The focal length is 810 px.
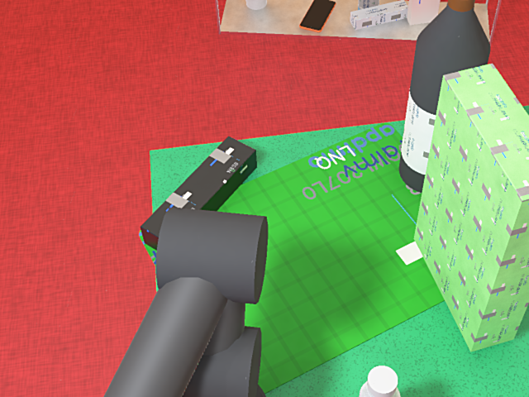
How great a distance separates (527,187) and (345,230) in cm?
37.3

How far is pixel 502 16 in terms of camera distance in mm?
2620

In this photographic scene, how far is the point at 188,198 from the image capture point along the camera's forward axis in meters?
1.096

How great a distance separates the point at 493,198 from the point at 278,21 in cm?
191.7

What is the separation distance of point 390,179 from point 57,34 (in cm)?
179.8

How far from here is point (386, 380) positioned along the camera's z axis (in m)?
0.822

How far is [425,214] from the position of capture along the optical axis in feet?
3.342

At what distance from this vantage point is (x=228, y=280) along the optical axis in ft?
2.437

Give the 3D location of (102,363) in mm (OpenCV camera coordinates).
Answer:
(-382, 387, 1913)

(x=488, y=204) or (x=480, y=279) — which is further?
(x=480, y=279)

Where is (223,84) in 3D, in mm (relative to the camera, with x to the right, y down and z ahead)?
(-124, -346, 2476)

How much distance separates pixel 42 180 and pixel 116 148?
0.224m

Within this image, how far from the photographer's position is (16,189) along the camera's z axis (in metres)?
2.252

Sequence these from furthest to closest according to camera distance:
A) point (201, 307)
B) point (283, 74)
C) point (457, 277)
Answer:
point (283, 74) > point (457, 277) > point (201, 307)

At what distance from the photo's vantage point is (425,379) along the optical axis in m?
0.965

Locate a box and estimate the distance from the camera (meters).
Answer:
(478,205), 0.848 meters

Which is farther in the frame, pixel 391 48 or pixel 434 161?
pixel 391 48

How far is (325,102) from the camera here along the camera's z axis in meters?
2.413
